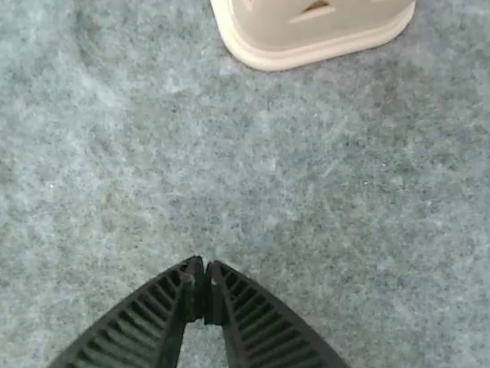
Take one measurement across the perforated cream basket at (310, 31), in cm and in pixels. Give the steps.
Physical size ≈ 6.6 cm
Edge pixels: (218, 30), (403, 30)
Size in the image = 403 - 218 = 185 px
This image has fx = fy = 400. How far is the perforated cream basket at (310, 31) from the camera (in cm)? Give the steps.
Distance from the camera = focal length × physical size / size in the image = 400 × 6.6 / 185 = 14.3 cm
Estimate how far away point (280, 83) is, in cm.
14.4
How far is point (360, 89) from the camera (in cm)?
14.5
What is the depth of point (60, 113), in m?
0.138
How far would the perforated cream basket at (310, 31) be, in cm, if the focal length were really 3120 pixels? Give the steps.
Distance from the camera = focal length × physical size / size in the image = 3120 × 6.6 / 185 = 111.3 cm
